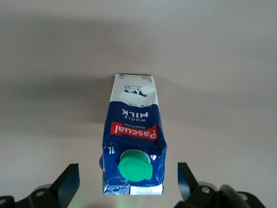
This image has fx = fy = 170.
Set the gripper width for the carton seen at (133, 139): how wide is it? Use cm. around 6.4 centimeters
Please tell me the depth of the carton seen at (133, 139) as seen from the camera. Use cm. around 17.7 centimeters
